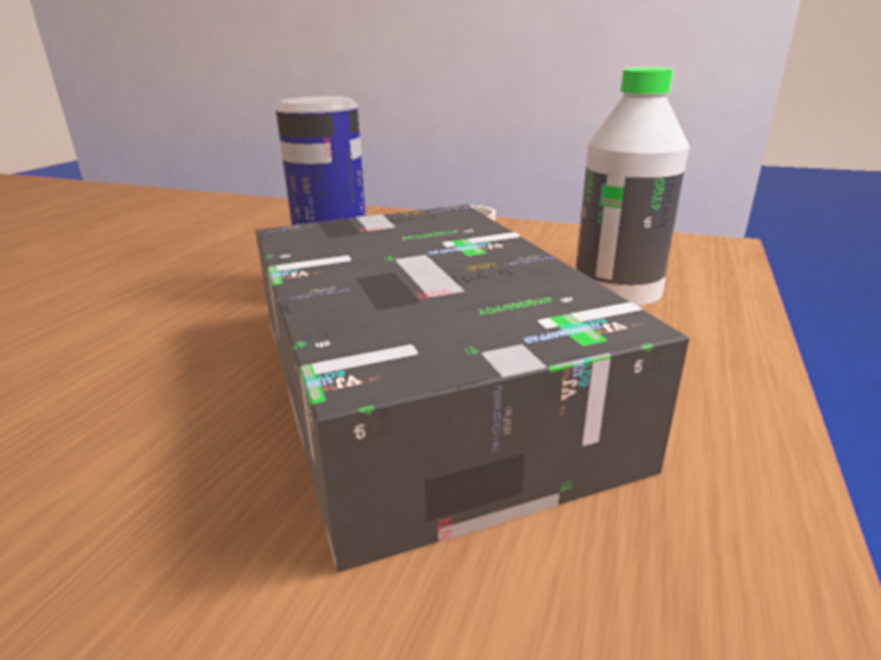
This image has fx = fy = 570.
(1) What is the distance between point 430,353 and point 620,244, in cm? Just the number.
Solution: 22.4
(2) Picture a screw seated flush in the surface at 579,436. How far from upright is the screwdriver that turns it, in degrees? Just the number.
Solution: 90
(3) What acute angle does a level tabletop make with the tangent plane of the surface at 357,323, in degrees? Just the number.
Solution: 0
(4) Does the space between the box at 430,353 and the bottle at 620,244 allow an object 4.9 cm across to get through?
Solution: yes
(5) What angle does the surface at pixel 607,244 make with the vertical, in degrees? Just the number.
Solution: 0
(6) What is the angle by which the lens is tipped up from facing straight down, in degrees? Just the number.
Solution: 63
